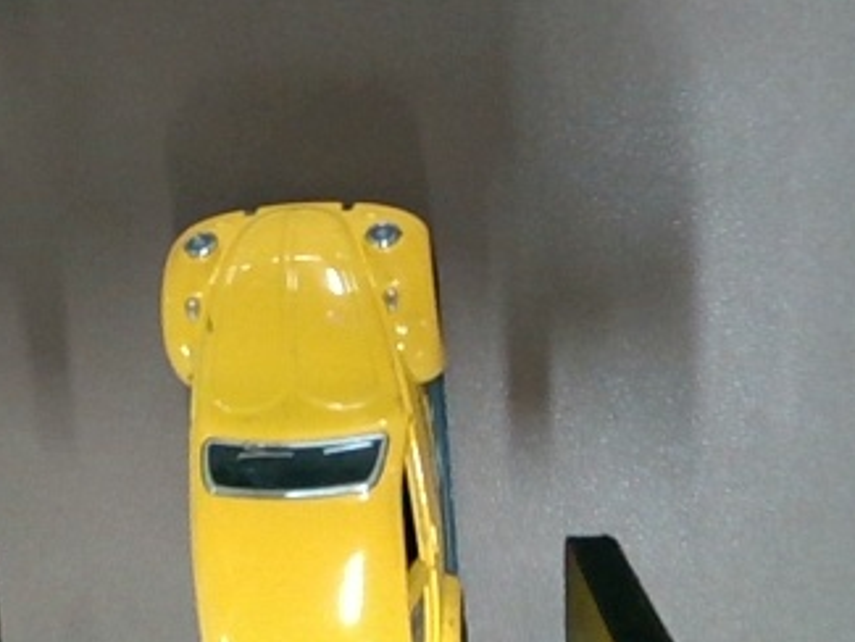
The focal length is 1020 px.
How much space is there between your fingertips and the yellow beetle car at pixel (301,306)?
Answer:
around 4 centimeters
